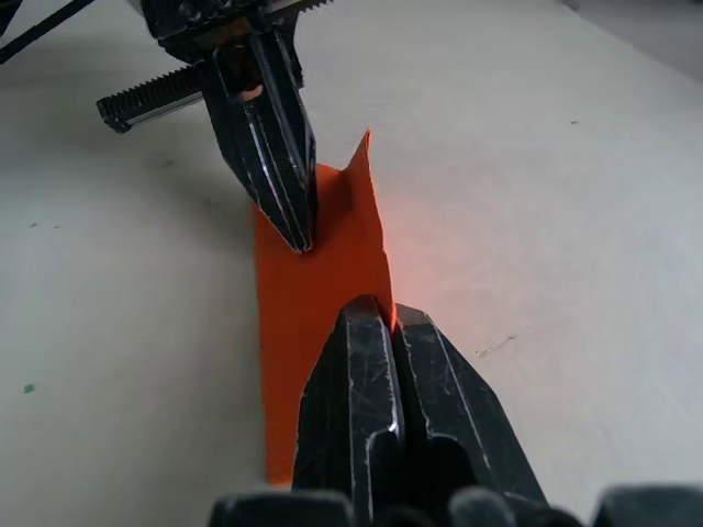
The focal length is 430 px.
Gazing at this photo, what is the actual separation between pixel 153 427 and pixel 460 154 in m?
0.17

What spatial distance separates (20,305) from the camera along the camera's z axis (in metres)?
0.13

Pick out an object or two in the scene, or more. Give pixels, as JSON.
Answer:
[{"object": "paper", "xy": [371, 209]}]

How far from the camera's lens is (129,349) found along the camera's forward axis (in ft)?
0.41

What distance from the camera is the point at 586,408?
11.8 cm

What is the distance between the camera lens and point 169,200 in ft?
0.56

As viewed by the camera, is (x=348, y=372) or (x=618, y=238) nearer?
(x=348, y=372)

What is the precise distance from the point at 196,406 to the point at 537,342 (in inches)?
4.01

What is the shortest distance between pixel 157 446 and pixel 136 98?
12.4 cm

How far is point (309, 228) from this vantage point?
0.469ft

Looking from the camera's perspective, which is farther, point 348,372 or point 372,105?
point 372,105

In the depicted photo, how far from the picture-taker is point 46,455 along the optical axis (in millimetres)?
105

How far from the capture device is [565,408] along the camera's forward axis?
118 mm

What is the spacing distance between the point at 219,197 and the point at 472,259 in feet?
0.34

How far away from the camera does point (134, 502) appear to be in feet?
0.33

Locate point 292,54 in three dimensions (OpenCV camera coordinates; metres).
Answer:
(-0.023, -0.079, 0.163)

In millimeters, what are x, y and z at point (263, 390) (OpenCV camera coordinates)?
(-25, 35, 119)

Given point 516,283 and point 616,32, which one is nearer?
point 516,283
